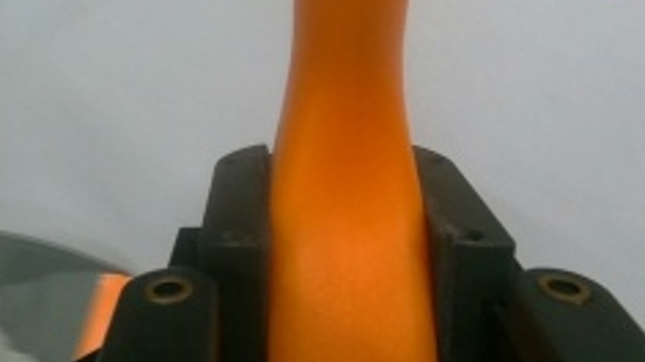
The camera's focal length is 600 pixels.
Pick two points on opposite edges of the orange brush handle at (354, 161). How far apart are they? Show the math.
True span ≈ 2.1 cm
Edges: (275, 161), (413, 161)
Span in the image = 413 - 275 = 138 px
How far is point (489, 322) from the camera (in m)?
0.076
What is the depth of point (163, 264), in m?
0.205
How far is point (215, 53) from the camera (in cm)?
25.4
